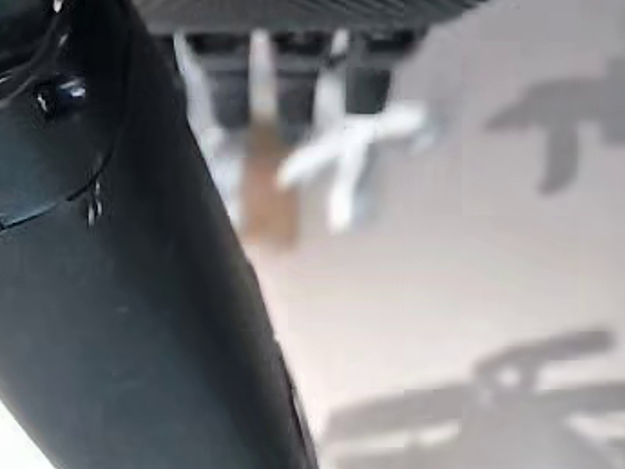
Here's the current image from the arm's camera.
Please tell me the depth of the point at (28,180) as seen from the camera. Measure in cm. Return JSON.
Answer:
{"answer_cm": 6}
More than 20 centimetres between the camera and the point at (236,344)? Return JSON.
Answer:
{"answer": false}
What's the camera's distance to the point at (160,234) in cm? Return JSON.
Answer:
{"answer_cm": 7}
How far back from the lens is the point at (69,354) in cm? Return JSON.
Answer:
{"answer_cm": 7}
